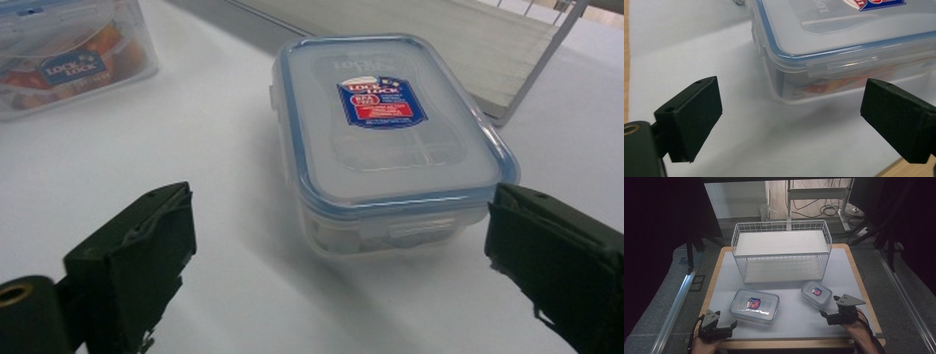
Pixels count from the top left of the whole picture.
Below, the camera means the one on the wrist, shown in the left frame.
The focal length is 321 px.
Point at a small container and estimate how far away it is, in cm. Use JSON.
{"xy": [390, 140], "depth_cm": 13.8}
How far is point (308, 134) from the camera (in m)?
0.139
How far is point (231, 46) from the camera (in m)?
0.275
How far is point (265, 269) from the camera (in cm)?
15.4
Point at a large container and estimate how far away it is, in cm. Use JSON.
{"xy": [65, 50], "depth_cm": 19.6}
